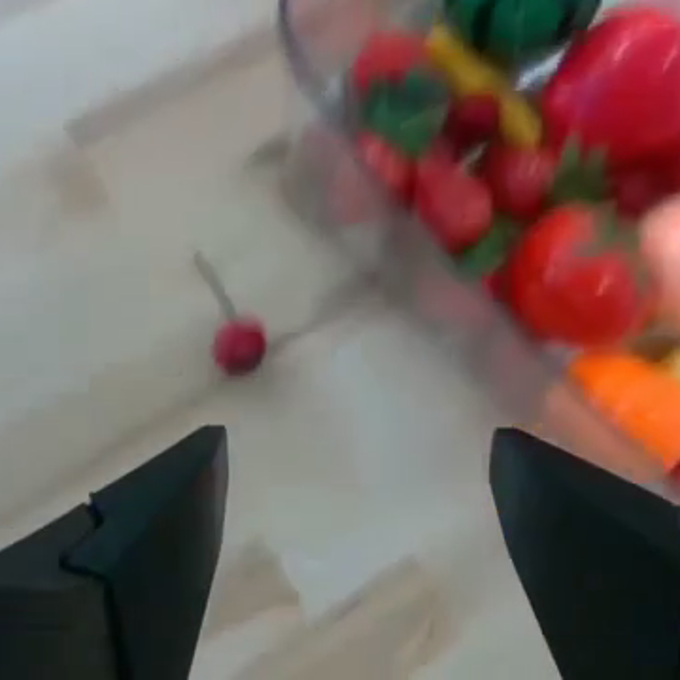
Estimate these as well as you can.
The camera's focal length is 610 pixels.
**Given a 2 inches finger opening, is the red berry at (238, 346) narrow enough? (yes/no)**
Yes.

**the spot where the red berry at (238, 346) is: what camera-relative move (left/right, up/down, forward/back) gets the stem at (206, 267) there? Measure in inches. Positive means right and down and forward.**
0.6, 1.2, -0.6

